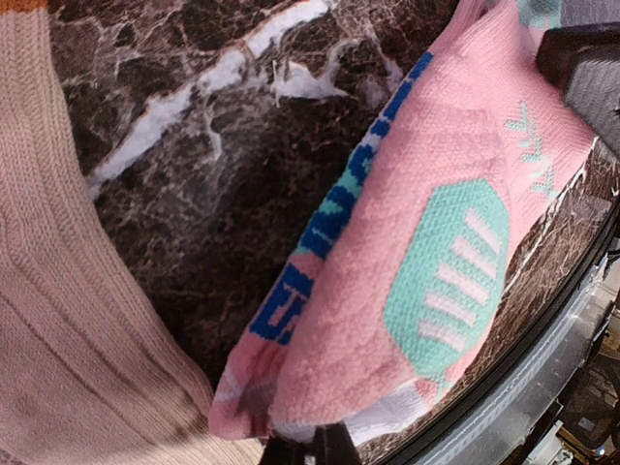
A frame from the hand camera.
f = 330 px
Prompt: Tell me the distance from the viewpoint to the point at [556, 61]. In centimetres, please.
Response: 7.1 centimetres

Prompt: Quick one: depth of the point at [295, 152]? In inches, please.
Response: 3.2 inches

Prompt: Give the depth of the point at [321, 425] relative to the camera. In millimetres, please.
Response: 60 millimetres

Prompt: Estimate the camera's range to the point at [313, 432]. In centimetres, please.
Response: 6.1 centimetres

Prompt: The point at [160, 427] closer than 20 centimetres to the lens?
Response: yep

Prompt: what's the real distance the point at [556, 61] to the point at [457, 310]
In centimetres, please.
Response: 8.1 centimetres

